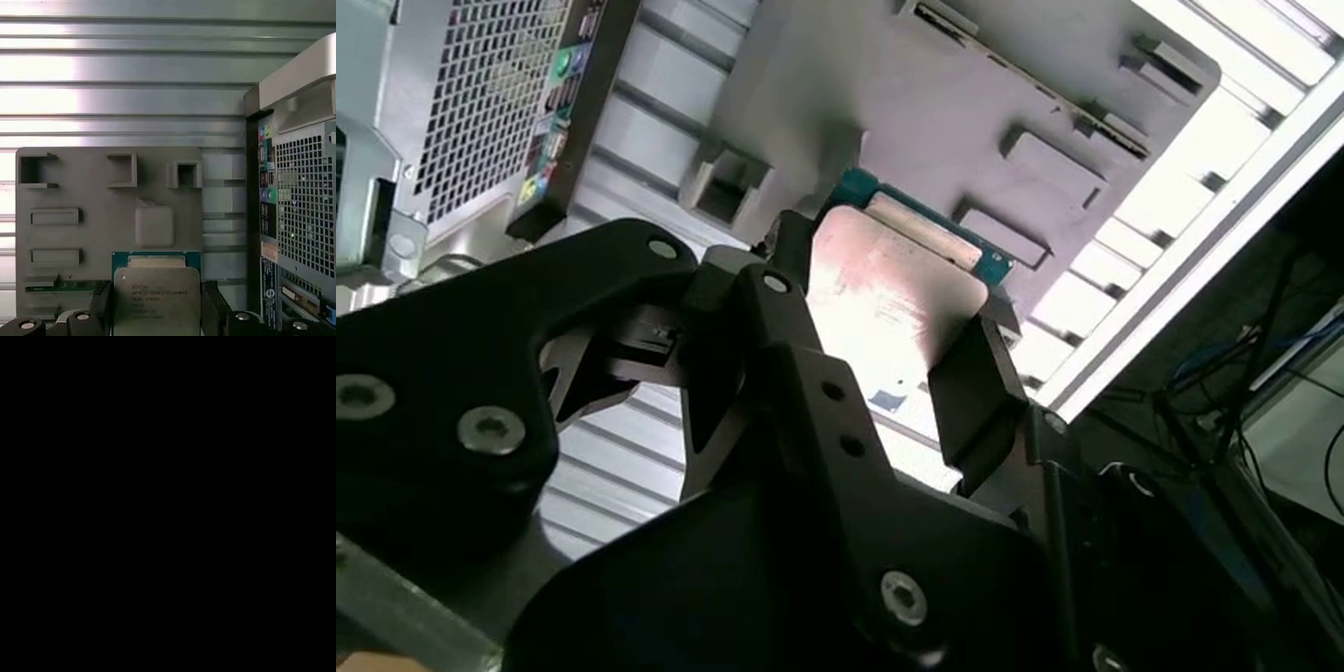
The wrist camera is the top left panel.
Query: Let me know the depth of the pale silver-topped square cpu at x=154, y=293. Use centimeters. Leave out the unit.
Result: 15.0
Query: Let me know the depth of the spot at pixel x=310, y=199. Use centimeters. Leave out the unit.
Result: 27.1
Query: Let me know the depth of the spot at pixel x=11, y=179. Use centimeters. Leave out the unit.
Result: 34.5
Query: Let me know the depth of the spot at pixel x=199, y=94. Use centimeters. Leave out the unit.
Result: 38.0
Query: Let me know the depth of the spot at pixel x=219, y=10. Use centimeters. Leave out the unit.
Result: 38.7
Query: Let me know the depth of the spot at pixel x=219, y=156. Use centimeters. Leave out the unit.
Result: 38.1
